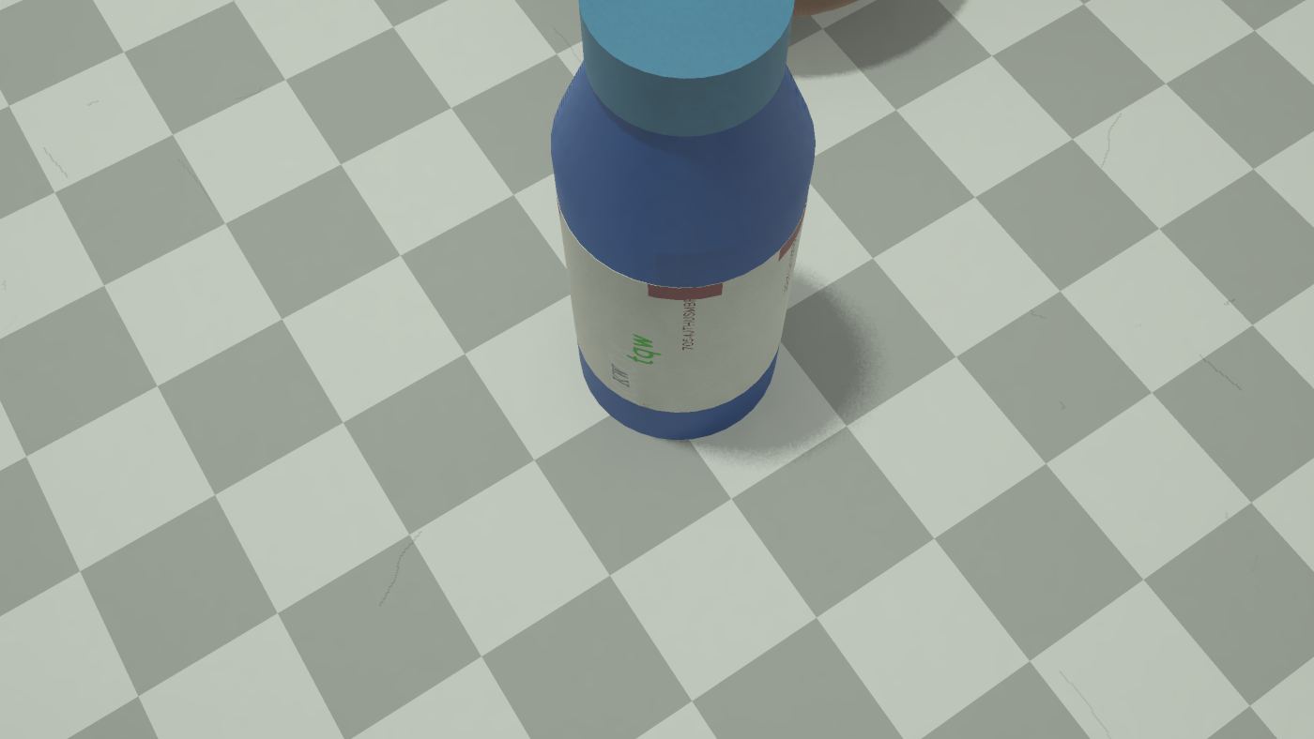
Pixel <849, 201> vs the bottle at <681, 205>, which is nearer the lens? bottle at <681, 205>
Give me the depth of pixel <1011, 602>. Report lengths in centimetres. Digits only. 24.9
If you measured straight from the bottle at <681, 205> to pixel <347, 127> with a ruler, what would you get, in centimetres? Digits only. 14.0
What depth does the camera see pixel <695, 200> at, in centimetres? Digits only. 18.7
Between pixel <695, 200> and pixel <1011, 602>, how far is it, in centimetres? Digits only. 11.5
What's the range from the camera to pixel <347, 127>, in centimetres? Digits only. 29.9
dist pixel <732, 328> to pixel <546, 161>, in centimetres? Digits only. 9.3
